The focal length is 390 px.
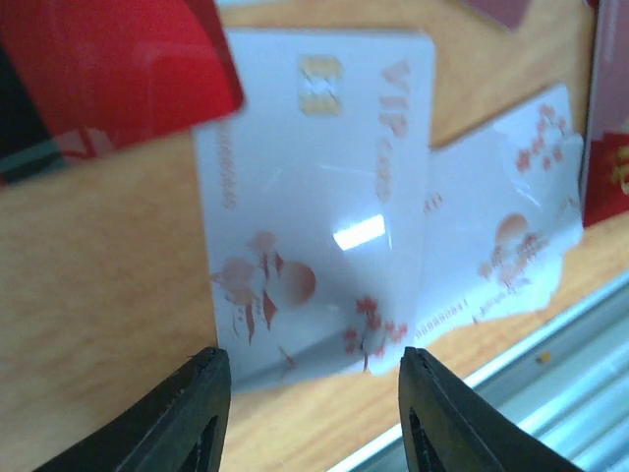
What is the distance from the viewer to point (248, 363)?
0.098 meters

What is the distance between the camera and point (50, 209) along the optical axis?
73 millimetres

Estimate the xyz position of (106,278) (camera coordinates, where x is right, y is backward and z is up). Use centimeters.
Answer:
(-4.3, -8.1, -1.0)

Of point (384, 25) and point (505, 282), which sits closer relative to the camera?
point (384, 25)

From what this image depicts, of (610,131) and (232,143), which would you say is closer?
(232,143)

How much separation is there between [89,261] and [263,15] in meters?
0.061

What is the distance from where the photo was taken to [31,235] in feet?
0.241

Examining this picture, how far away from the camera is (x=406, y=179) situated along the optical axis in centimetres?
9.8

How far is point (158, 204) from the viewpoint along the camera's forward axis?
3.14 inches

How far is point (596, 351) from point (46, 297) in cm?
19.4

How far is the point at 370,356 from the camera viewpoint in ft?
0.366

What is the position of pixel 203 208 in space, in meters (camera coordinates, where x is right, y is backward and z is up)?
(-0.023, -0.083, 0.005)

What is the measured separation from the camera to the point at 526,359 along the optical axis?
0.165 metres

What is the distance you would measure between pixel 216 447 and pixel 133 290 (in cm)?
4.3

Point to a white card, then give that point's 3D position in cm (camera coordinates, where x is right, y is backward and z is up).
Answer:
(319, 206), at (0.2, -9.2, 0.6)

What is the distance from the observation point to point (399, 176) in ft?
0.319

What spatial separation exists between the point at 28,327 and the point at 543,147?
0.137m

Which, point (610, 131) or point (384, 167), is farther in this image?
point (610, 131)
